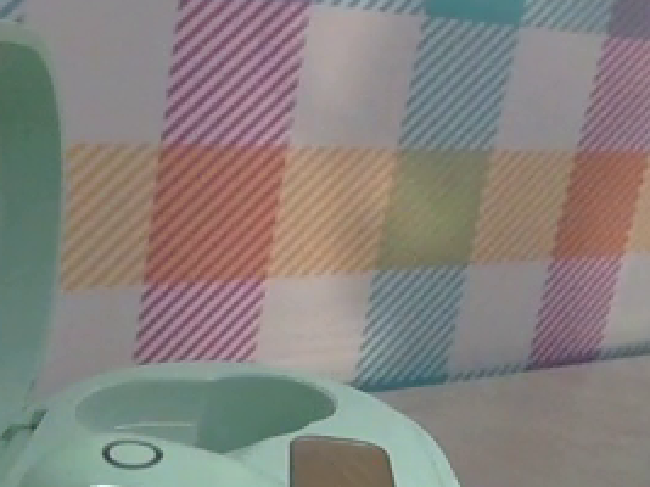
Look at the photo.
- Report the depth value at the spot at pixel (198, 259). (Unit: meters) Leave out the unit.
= 0.586
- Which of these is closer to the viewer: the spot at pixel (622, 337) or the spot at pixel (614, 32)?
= spot at pixel (614, 32)
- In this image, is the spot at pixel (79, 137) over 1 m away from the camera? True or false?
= False
